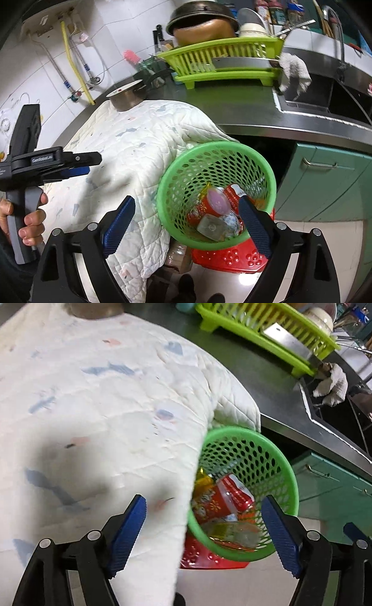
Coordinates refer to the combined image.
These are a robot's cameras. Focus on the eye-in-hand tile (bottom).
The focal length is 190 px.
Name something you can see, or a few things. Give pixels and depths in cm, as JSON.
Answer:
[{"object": "red can", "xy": [237, 494], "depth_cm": 45.3}, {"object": "yellow wrapper", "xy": [204, 478], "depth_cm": 45.5}]

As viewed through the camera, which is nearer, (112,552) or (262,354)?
(112,552)

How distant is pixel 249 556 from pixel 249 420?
0.257 metres

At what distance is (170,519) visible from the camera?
0.671ft

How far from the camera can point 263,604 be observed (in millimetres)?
840

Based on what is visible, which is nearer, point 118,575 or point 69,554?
point 69,554

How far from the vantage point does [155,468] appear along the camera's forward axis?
0.733 ft

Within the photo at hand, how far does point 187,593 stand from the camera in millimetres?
793

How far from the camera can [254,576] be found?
3.018 feet

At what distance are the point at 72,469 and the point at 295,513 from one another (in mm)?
407

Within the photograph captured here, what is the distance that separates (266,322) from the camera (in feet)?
1.124

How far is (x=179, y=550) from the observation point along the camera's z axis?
19.7 centimetres

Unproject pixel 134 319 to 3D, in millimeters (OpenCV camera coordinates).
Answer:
(-130, -316, 348)

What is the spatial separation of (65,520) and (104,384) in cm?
19.6

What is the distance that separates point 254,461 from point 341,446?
0.935ft

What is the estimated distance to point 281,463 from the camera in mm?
389

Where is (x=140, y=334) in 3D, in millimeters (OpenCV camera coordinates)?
(-101, -246, 322)

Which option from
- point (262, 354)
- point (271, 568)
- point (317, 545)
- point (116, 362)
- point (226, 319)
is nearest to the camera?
point (317, 545)
